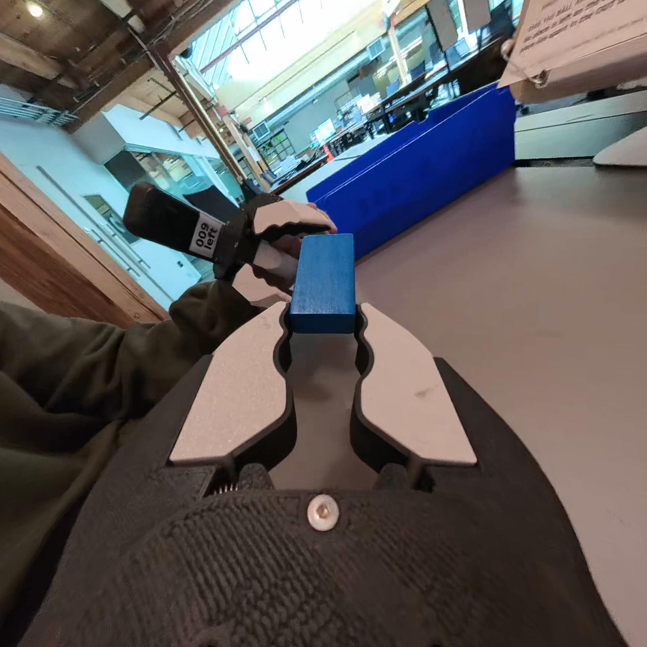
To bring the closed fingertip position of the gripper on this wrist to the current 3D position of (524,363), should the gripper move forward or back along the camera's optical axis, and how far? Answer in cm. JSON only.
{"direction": "forward", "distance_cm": 2.1}

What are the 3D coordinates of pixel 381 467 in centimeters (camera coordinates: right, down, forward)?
(1.5, 3.8, 7.2)

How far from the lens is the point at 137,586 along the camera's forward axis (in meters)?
0.04

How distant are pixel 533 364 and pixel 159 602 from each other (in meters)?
0.19

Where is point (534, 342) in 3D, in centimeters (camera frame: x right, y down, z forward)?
(13.4, 1.2, 17.2)

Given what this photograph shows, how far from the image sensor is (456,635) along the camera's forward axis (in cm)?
3.8

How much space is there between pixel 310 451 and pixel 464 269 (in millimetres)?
218

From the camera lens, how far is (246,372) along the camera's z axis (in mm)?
86

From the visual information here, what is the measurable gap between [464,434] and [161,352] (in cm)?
39.3

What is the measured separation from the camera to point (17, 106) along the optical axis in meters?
3.15

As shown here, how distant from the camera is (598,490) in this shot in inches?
4.36

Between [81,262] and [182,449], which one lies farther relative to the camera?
[81,262]

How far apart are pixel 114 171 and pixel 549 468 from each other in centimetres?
637.5

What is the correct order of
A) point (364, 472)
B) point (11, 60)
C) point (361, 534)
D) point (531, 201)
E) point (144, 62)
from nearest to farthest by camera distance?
point (361, 534) → point (364, 472) → point (531, 201) → point (11, 60) → point (144, 62)

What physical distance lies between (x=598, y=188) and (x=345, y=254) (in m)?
0.29

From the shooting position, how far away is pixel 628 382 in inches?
5.22

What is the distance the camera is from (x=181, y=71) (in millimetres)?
4429

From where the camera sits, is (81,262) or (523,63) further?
(81,262)

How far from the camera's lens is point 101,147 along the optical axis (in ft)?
14.22

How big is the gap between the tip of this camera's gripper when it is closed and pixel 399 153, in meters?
0.31

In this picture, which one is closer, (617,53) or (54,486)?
(617,53)

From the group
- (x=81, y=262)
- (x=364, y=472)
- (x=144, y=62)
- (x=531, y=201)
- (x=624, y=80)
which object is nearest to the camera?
(x=364, y=472)

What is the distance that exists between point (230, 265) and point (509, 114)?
404 millimetres

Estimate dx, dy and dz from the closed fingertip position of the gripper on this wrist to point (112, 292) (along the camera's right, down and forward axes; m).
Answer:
(-0.635, -0.086, 0.672)

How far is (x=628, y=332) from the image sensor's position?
14.9cm

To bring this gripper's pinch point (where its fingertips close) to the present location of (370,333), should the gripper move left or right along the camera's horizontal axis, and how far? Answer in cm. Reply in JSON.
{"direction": "right", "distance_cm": 1.8}

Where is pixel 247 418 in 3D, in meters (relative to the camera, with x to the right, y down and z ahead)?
(-0.020, 0.025, 0.072)
